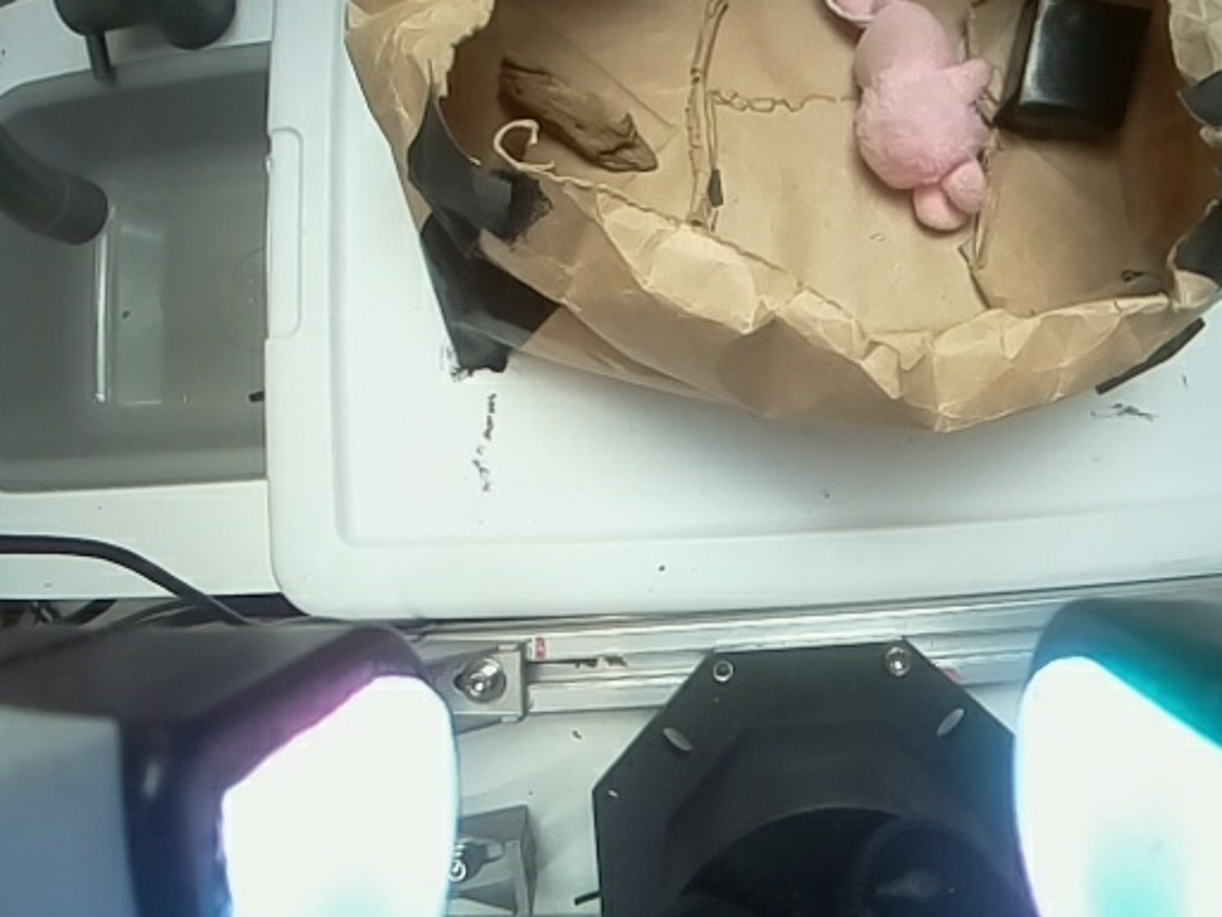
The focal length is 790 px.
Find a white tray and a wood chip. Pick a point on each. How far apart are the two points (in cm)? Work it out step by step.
White tray: at (822, 507), depth: about 28.8 cm
Wood chip: at (583, 113), depth: about 27.9 cm
Difference across the image: about 16.6 cm
Depth difference = 28.8 - 27.9 = 0.9 cm
Distance = sqrt(difference across the image^2 + depth difference^2) = sqrt(16.6^2 + 0.9^2) = 16.6 cm
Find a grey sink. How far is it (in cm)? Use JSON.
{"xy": [106, 292], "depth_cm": 35.8}
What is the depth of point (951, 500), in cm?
28.7
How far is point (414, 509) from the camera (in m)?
0.293
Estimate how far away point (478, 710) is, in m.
0.284
